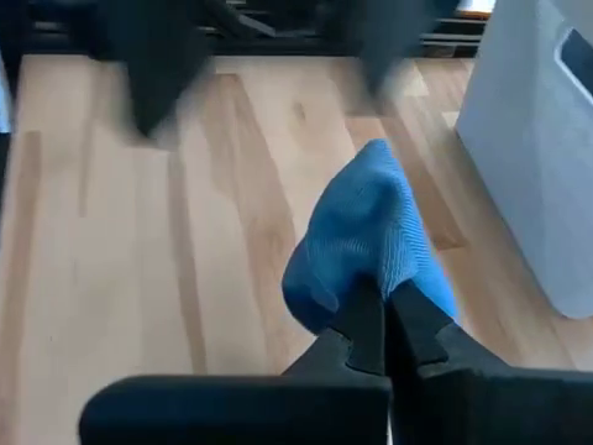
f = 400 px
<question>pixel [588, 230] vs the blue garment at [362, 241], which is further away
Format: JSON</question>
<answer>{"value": "pixel [588, 230]"}</answer>
